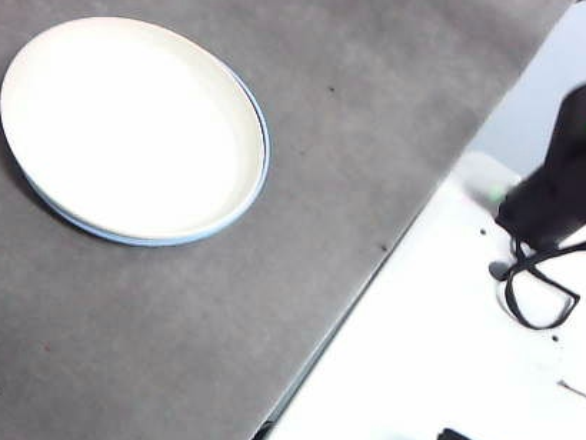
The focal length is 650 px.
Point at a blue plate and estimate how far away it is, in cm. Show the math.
Position in the image: (145, 240)
Edges: (9, 66), (256, 199)
Span in the image = √((256 − 9)² + (199 − 66)²) = 281 px
True span ≈ 20.8 cm
Distance = focal length × true span ÷ span in the image = 650 × 20.8 ÷ 281 = 48.1 cm
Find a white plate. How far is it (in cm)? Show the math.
Position in the image: (135, 129)
Edges: (15, 55), (246, 208)
Span in the image = √((246 − 15)² + (208 − 55)²) = 277 px
True span ≈ 20.7 cm
Distance = focal length × true span ÷ span in the image = 650 × 20.7 ÷ 277 = 48.6 cm
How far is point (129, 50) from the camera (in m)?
0.543
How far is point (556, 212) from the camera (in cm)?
50.2
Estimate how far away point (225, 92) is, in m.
0.542
